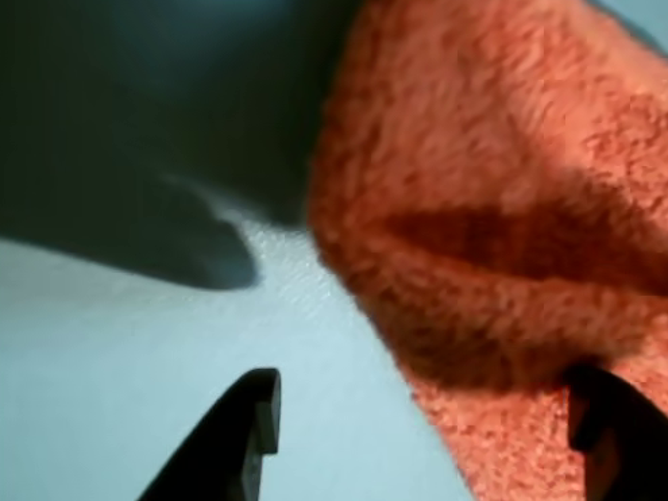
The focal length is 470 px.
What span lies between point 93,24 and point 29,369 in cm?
6.0

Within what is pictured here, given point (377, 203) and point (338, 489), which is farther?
point (338, 489)

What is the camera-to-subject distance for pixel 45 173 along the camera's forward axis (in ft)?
0.23

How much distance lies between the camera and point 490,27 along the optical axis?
64mm

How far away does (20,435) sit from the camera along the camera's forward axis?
0.298 feet

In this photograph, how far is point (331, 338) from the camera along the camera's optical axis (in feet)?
0.30

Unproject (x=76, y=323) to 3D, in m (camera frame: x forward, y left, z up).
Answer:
(0.081, 0.045, -0.013)

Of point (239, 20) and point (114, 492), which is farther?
point (114, 492)

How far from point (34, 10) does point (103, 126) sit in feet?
0.05

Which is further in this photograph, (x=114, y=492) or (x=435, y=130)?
(x=114, y=492)

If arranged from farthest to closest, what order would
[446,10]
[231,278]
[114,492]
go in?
1. [114,492]
2. [231,278]
3. [446,10]

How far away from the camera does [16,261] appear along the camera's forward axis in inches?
2.92

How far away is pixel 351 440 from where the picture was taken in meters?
0.11

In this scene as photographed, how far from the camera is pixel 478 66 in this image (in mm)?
67

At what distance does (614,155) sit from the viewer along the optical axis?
3.01 inches

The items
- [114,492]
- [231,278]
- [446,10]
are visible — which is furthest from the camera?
[114,492]

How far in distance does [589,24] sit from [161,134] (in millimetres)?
63

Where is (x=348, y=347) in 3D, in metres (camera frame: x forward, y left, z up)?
(0.095, -0.003, -0.020)

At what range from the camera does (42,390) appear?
0.09 m

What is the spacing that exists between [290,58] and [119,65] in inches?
0.91

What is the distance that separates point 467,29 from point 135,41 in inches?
1.74

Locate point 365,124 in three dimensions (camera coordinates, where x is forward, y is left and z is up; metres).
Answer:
(0.068, -0.004, 0.018)

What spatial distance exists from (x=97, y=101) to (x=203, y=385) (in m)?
0.06
